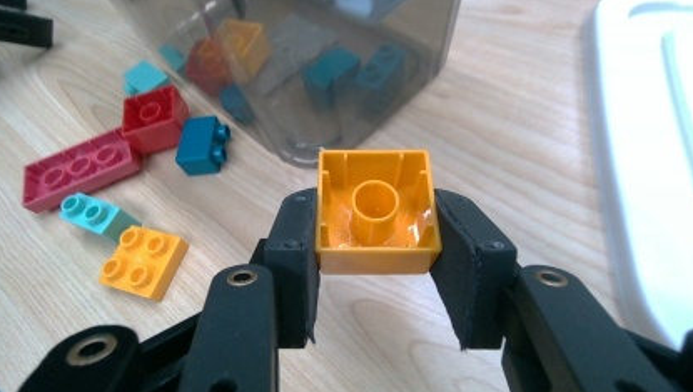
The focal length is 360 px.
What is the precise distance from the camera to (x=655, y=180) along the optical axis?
164mm

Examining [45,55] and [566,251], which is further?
[45,55]

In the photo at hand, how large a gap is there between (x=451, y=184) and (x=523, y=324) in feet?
0.408

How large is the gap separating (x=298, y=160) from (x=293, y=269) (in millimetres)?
128

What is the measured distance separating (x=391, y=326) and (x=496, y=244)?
0.093 metres

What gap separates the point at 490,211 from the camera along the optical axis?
175 millimetres

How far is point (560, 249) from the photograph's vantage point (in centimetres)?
16.1

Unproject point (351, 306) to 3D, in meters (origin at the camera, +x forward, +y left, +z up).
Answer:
(0.161, -0.002, -0.049)

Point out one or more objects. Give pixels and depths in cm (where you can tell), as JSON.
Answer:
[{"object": "orange block", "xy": [376, 212]}, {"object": "long red block", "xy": [82, 169], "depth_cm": 21.7}, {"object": "light teal block", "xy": [94, 214], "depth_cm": 18.2}, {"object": "square red block", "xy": [154, 119], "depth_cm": 20.9}, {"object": "dark teal block", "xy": [201, 145], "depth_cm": 20.0}]

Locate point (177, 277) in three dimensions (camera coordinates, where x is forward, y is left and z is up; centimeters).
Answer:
(17.9, 8.4, -4.1)

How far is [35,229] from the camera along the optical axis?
20.6 centimetres

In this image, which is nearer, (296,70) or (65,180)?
(296,70)

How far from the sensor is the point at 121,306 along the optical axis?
0.576ft

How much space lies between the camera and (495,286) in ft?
0.241

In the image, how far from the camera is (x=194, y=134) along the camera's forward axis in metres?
0.206

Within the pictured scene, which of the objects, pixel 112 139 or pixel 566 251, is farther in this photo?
pixel 112 139

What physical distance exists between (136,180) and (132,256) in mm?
57

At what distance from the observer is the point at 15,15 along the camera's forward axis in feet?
0.881
